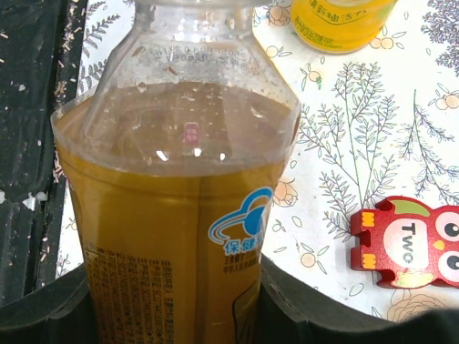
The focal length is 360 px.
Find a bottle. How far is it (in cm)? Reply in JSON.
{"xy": [175, 155], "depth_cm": 6.6}
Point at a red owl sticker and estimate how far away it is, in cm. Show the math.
Pixel: (419, 246)
Opposite edges: (413, 198), (413, 288)
Apparent size = 288 - 198 = 90 px
Physical size: about 5.3 cm
Depth = focal length * physical size / apparent size = 360 * 5.3 / 90 = 21.2 cm
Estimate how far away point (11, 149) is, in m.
0.274
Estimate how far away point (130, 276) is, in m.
0.078
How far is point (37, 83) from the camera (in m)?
0.287
